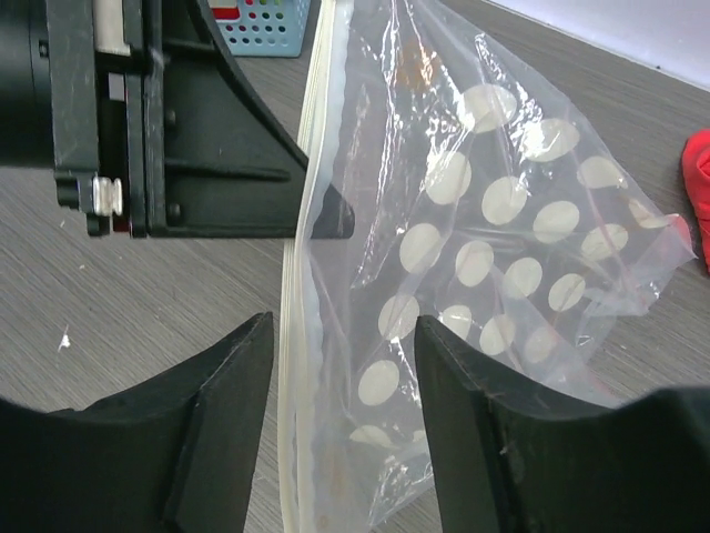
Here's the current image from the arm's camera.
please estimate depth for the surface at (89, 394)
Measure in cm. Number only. 34
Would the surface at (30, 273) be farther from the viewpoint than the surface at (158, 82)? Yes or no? Yes
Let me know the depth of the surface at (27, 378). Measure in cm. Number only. 34
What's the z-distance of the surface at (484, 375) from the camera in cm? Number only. 9
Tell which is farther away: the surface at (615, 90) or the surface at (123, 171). surface at (615, 90)
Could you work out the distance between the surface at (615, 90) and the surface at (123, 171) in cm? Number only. 52
